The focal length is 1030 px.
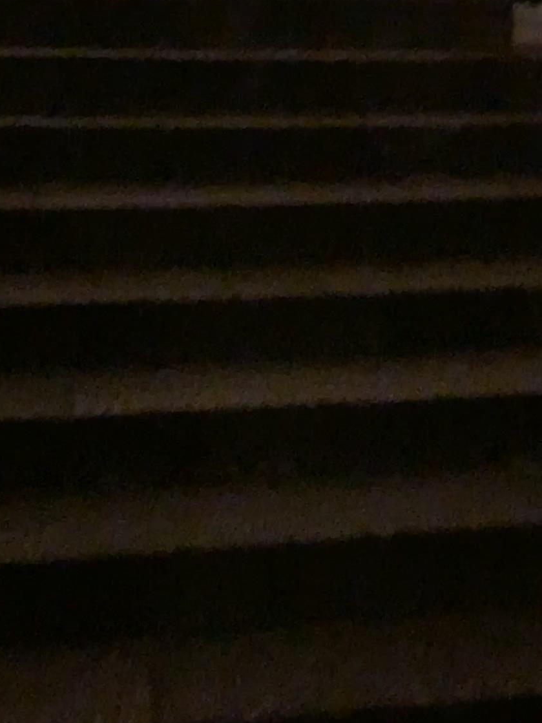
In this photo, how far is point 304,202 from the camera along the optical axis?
2709 millimetres

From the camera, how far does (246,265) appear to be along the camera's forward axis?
2.48m

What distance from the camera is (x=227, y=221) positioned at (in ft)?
8.58

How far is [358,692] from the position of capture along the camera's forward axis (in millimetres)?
1773

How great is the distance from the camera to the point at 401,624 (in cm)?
194

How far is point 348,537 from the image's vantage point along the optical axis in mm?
1954

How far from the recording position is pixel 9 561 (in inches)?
72.4

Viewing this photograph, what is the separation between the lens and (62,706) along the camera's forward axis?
5.52ft

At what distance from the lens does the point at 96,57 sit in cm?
324
